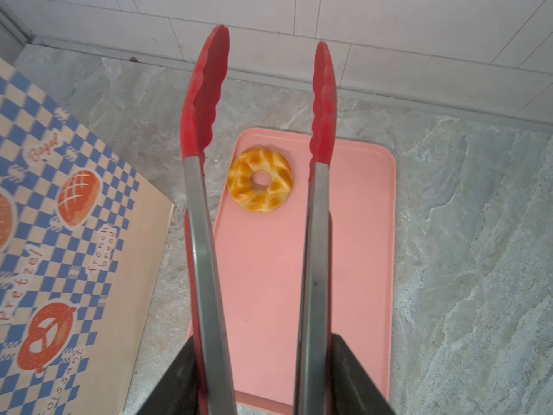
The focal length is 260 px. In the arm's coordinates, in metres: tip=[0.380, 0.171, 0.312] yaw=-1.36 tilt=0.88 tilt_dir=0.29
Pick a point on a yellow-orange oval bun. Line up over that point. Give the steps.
Yellow-orange oval bun: at (255, 159)
Going straight down, the gripper lands at: (278, 329)
Offset right in the picture: about -0.030 m
Offset up in the picture: about 0.233 m
Picture right, in the arm's axes = (cos(yaw), sin(yaw)) = (cos(-1.36), sin(-1.36)) = (0.209, -0.978)
Picture up, in the arm's axes = (-sin(yaw), cos(yaw)) = (0.978, 0.209)
Move = offset right * picture right + offset up * picture up = -0.030 * (0.209, -0.978) + 0.233 * (0.978, 0.209) = (0.222, 0.078) m
New position = tip + move = (0.380, 0.171) + (0.222, 0.078) = (0.602, 0.249) m
Length of the move = sqrt(0.222^2 + 0.078^2) = 0.235 m
Lined up already (within 0.02 m)? 0.235 >= 0.02, so no
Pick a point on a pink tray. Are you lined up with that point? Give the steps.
Pink tray: at (260, 240)
Going straight down, the gripper lands at: (278, 329)
Offset right in the picture: about -0.024 m
Offset up in the picture: about 0.116 m
Picture right, in the arm's axes = (cos(yaw), sin(yaw)) = (cos(-1.36), sin(-1.36)) = (0.209, -0.978)
Picture up, in the arm's axes = (-sin(yaw), cos(yaw)) = (0.978, 0.209)
Move = offset right * picture right + offset up * picture up = -0.024 * (0.209, -0.978) + 0.116 * (0.978, 0.209) = (0.108, 0.048) m
New position = tip + move = (0.380, 0.171) + (0.108, 0.048) = (0.488, 0.219) m
Length of the move = sqrt(0.108^2 + 0.048^2) = 0.118 m
Lined up (within 0.02 m)? 0.118 >= 0.02, so no
